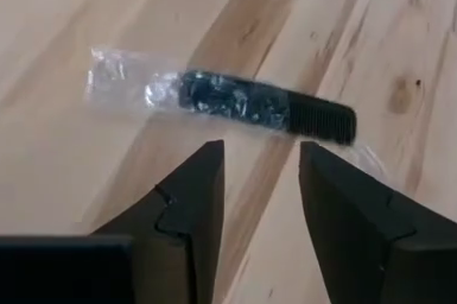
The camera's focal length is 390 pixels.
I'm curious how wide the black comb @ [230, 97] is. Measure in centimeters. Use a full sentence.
The black comb @ [230, 97] is approximately 2.9 centimeters in width.
